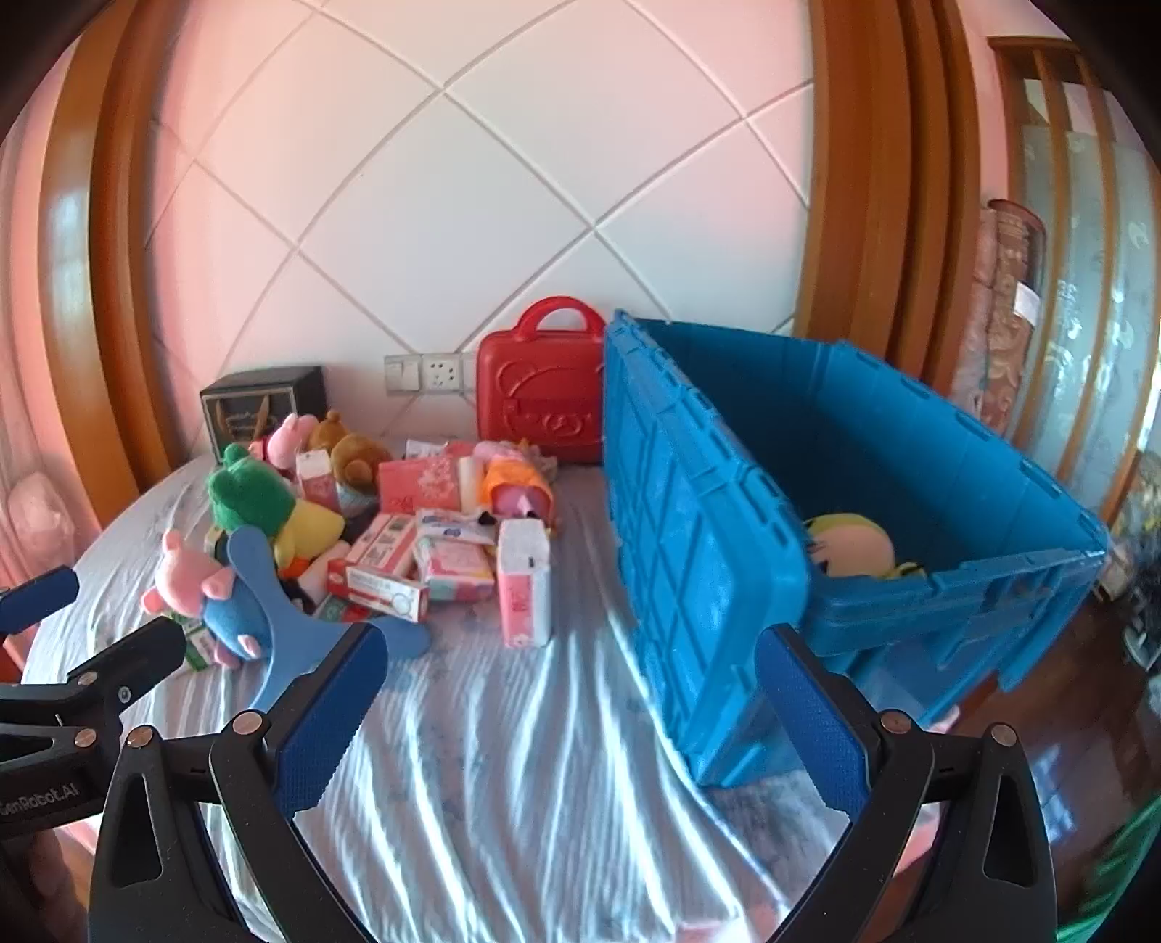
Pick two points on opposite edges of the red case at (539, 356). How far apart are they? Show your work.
Physical size ≈ 24.7 cm
Edges: (538, 444), (541, 299)
Size in the image = sqrt((541 - 538)^2 + (444 - 299)^2) = 145 px
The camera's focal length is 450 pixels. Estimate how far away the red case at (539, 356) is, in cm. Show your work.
Depth = focal length * physical size / size in the image = 450 * 24.7 / 145 = 76.7 cm
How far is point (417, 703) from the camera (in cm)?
38.7
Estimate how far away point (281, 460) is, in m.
0.644
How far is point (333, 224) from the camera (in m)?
0.648
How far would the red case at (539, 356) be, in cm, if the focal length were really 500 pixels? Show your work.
Depth = focal length * physical size / size in the image = 500 * 24.7 / 145 = 85.2 cm
